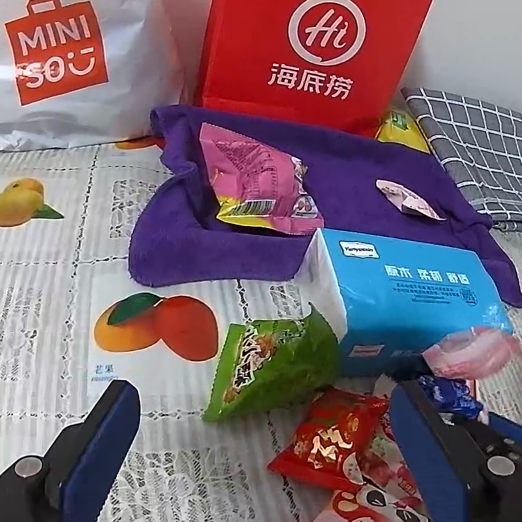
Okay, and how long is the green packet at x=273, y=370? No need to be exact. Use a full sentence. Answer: The overall length of the green packet at x=273, y=370 works out to 8 cm.
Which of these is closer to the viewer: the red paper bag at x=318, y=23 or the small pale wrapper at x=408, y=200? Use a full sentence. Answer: Looking at the red paper bag at x=318, y=23 and the small pale wrapper at x=408, y=200, the camera sits closer to the red paper bag.
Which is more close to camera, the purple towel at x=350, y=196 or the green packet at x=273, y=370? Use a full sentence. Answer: Looking at the purple towel at x=350, y=196 and the green packet at x=273, y=370, what sits nearer the lens is the green packet.
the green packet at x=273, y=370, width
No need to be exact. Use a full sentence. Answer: To fit around the green packet at x=273, y=370, the fingers should spread 5 cm.
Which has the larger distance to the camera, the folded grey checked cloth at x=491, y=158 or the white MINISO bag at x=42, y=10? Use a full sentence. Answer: For the folded grey checked cloth at x=491, y=158 versus the white MINISO bag at x=42, y=10, the deeper object is the folded grey checked cloth.
